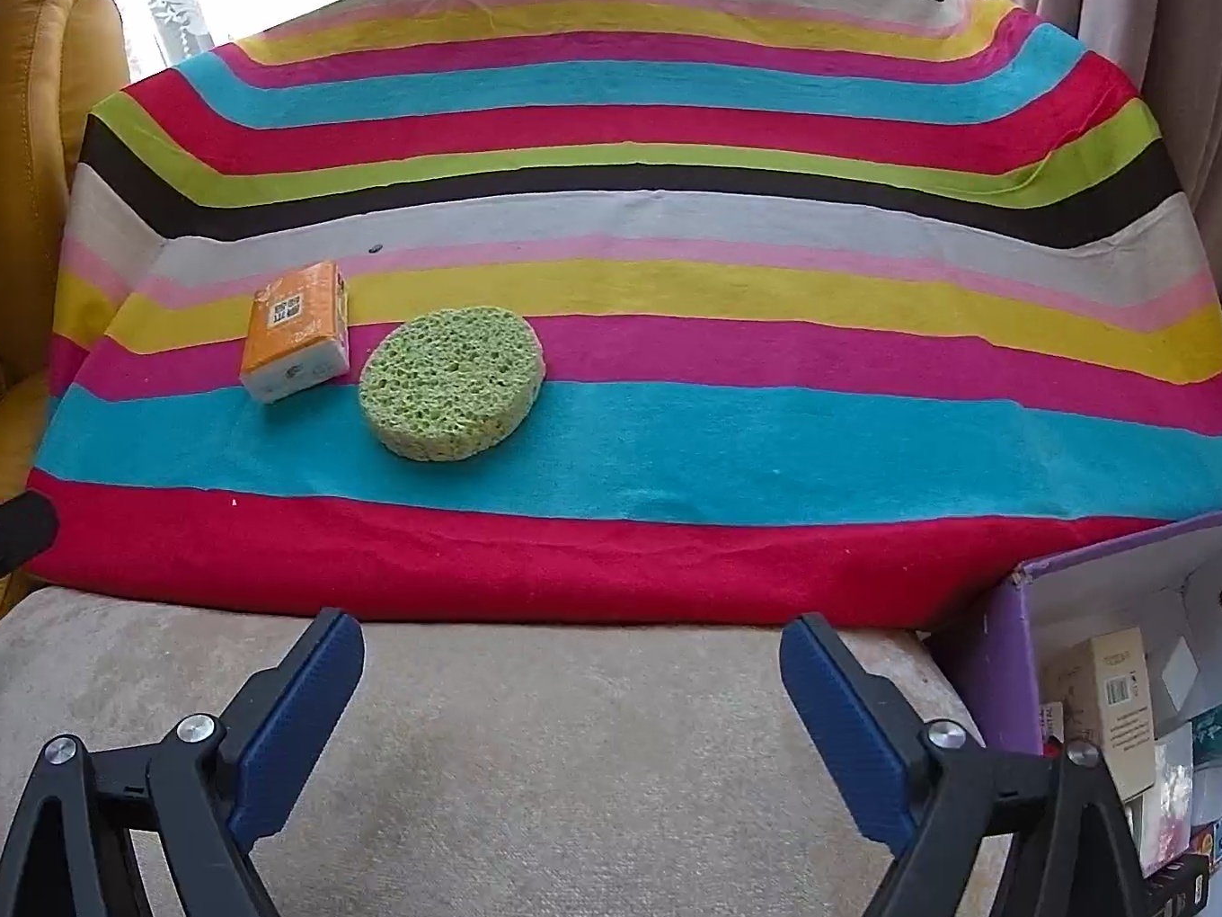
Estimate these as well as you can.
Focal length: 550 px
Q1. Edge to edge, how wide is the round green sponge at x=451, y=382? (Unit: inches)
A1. 3.0 in

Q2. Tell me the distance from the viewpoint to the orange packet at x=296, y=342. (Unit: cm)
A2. 22.9 cm

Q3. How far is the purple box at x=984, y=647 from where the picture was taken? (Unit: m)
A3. 0.161 m

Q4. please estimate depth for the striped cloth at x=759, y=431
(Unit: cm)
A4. 20.7 cm

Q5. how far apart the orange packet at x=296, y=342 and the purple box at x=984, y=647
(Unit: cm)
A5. 32.1 cm

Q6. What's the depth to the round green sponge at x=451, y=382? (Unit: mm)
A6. 219 mm

